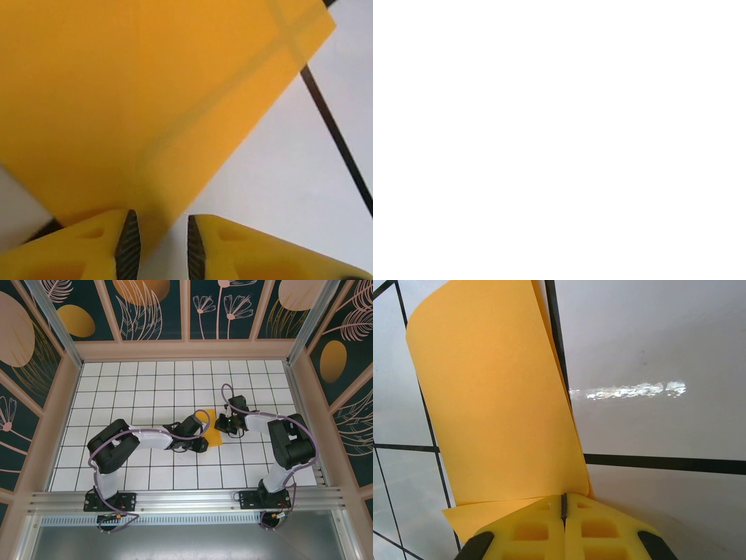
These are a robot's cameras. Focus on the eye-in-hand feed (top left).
The along-axis distance from the fingertips to the paper at (85, 8) works out to 20 millimetres.
Taken left-right from the claw, the paper at (85, 8) is located 17 millimetres to the left.
